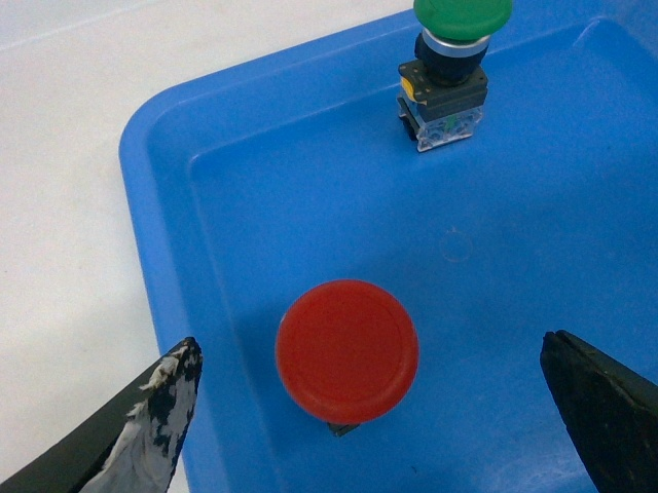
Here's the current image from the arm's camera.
Prompt: What's the 3D distance the spot at pixel (431,77) to the red button near (348,351)?
Options: 137mm | 90mm | 59mm
Response: 137mm

Prompt: From this vantage point, how far off is the spot at pixel (293,88)?
Options: 228mm | 53mm | 141mm | 87mm
Response: 228mm

Prompt: How far does the red button near (348,351) lie from the point of view of this shot?
Options: 53mm | 228mm | 472mm | 110mm
Response: 110mm

